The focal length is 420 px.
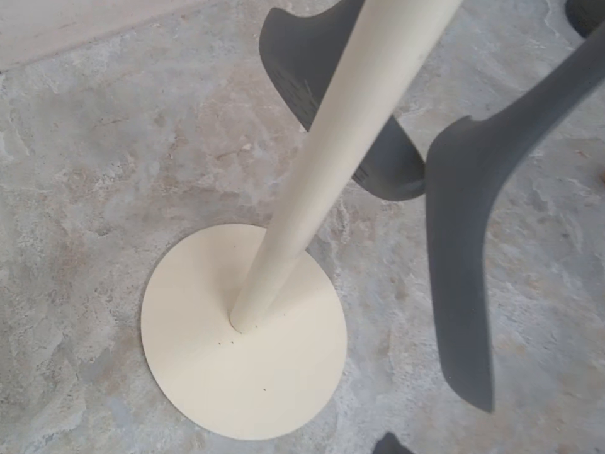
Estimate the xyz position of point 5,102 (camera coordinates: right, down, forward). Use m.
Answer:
(-0.256, -0.103, 0.312)

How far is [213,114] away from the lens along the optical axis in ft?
1.188

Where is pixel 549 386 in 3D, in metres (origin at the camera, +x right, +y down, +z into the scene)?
(0.149, 0.096, 0.331)

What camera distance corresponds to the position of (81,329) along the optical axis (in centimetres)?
25.4

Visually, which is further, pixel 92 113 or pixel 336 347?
pixel 92 113

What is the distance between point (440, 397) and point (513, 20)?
38.2 centimetres

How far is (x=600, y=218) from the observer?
41.1 centimetres

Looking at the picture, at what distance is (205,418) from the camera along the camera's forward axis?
254 mm

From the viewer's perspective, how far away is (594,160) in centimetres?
44.0

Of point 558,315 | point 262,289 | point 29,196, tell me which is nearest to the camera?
point 262,289

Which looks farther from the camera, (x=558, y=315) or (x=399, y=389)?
(x=558, y=315)

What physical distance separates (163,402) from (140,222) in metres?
0.121

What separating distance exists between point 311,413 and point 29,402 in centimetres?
17.5

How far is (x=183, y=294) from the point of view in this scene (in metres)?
0.281

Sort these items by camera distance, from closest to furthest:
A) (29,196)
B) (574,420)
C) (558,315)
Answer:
(29,196) → (574,420) → (558,315)

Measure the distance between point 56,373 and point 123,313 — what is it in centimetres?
5.5

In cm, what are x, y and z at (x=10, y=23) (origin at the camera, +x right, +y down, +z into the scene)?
(-26.3, -17.6, 32.6)

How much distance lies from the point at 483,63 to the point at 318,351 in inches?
12.76

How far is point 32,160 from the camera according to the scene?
296 millimetres

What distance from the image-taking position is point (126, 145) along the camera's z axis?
12.81 inches

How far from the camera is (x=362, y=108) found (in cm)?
12.2

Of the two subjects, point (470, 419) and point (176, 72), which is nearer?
point (470, 419)

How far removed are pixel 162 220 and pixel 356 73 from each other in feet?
0.743
